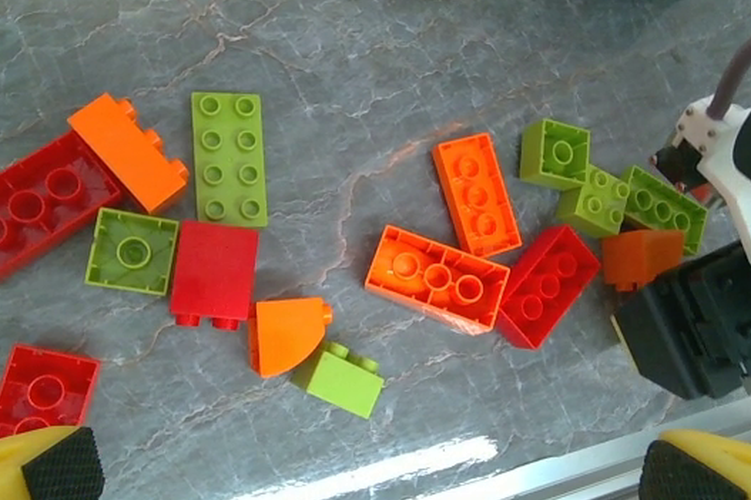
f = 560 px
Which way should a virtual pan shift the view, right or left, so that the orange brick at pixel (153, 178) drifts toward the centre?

Left.

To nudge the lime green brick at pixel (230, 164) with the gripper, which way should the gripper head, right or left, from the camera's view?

Left.

